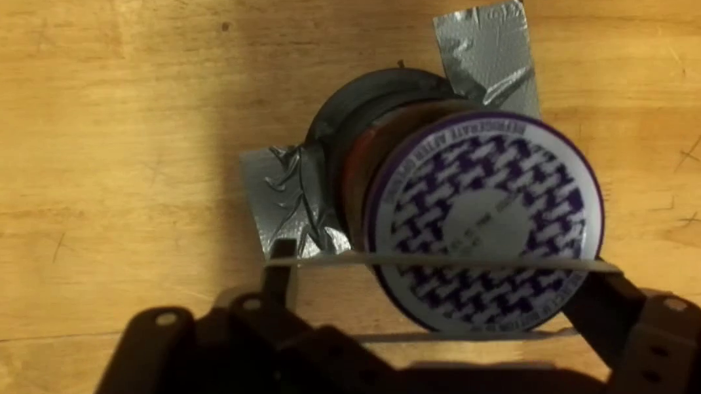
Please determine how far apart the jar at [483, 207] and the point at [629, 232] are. around 7.7 in
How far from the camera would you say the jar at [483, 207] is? around 5.0 in
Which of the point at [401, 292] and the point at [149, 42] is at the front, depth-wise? the point at [401, 292]
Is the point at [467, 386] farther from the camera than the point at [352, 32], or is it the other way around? the point at [352, 32]
